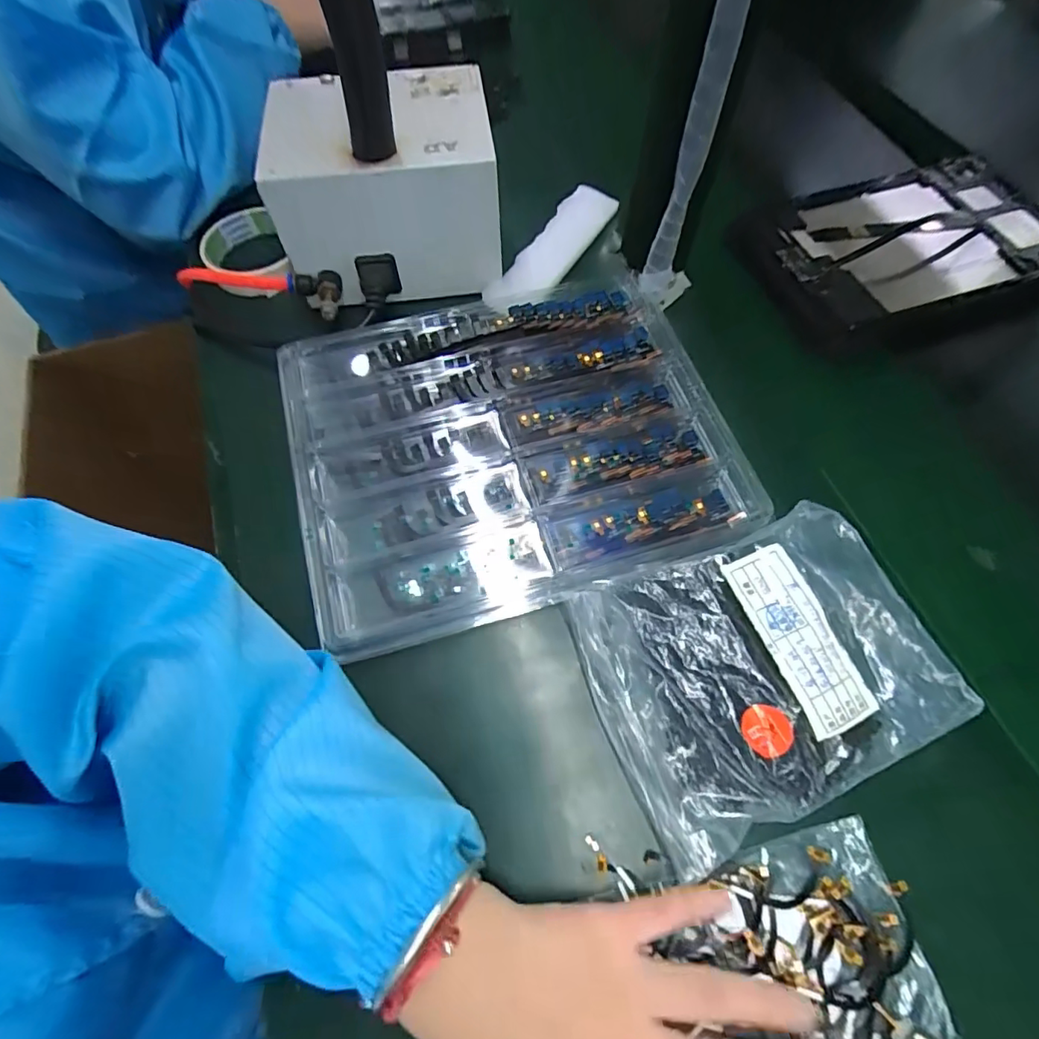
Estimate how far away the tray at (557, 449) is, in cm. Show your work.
Edges: (314, 616), (772, 501)
True span ≈ 30.6 cm
Apparent span = sqrt((772 - 314)^2 + (616 - 501)^2) = 472 px
Focal length ≈ 530 px
Depth = focal length * true span / apparent span = 530 * 30.6 / 472 = 34.4 cm
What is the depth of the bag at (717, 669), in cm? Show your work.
Edges: (614, 754), (897, 590)
True span ≈ 17.4 cm
Apparent span = sqrt((897 - 614)^2 + (754 - 590)^2) = 327 px
Depth = focal length * true span / apparent span = 530 * 17.4 / 327 = 28.2 cm
